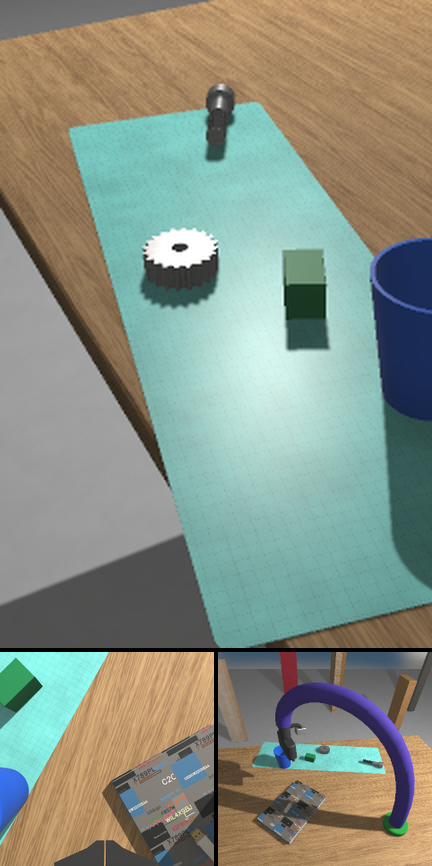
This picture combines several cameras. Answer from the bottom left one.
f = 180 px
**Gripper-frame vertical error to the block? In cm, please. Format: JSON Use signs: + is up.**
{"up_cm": 13.1}

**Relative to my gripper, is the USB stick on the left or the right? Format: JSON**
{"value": "right"}

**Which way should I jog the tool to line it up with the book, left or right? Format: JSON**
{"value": "right"}

